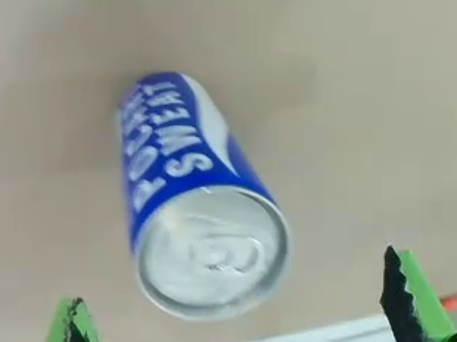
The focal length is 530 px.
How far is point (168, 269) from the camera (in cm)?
16.4
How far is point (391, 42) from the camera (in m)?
0.305
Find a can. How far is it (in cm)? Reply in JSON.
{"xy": [196, 202], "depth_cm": 16.0}
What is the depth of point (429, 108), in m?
0.331
